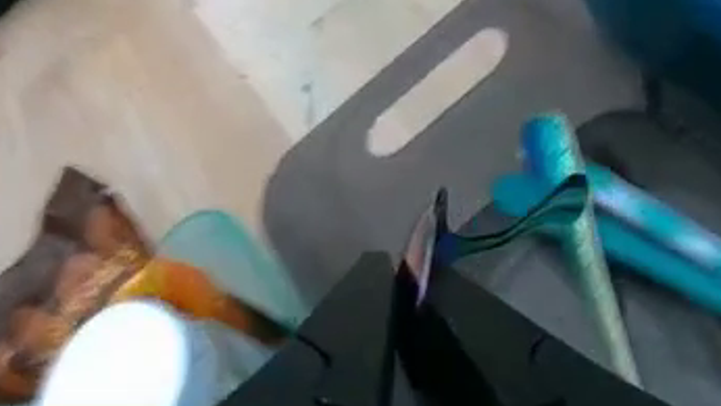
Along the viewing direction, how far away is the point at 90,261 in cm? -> 20 centimetres.
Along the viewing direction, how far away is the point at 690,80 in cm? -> 23 centimetres.
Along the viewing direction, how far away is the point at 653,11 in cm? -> 21 centimetres.
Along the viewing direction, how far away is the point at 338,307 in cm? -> 8 centimetres.
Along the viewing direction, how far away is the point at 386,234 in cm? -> 24 centimetres.
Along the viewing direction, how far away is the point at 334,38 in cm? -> 36 centimetres.
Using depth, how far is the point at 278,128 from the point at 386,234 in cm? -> 12 centimetres.
